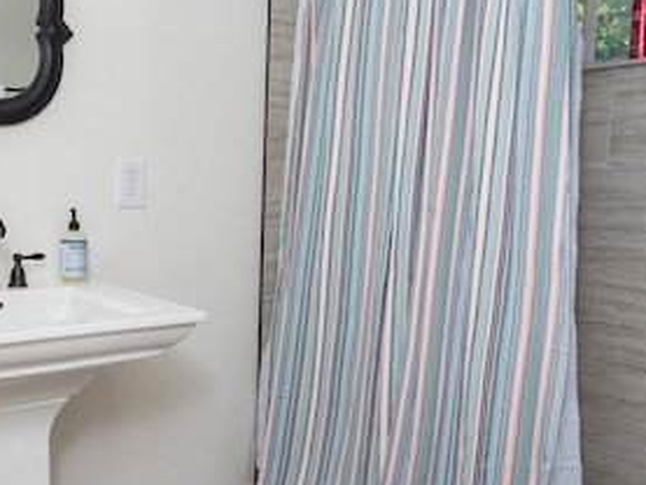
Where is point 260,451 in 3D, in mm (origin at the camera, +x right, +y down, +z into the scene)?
(-214, 688, 2378)

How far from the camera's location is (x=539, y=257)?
1.85m

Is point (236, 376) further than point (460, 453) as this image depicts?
Yes

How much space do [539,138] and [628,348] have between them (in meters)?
1.01

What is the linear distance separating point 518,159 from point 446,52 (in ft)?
1.12

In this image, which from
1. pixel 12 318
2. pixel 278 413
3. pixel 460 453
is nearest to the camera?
pixel 12 318

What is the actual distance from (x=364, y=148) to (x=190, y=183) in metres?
0.51

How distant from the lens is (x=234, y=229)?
7.49 ft

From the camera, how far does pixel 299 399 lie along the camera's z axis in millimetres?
2274

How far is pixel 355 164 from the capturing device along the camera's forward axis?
2.17 m

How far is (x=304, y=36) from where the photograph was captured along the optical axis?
7.65 feet

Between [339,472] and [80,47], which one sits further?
[339,472]

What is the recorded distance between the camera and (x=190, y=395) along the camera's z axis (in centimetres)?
220

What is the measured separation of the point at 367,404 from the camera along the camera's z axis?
2.13 meters

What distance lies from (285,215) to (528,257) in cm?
78

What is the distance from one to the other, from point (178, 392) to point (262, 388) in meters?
0.32

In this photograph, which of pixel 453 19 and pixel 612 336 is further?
pixel 612 336

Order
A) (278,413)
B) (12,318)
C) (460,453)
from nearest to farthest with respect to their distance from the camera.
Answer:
(12,318) → (460,453) → (278,413)

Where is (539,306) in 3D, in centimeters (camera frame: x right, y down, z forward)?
(49, 15, 186)

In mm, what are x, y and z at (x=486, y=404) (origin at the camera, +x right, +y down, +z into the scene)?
(385, 405, 1924)

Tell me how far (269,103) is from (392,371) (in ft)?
3.01

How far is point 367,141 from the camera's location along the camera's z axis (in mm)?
2138

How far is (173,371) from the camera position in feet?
7.03
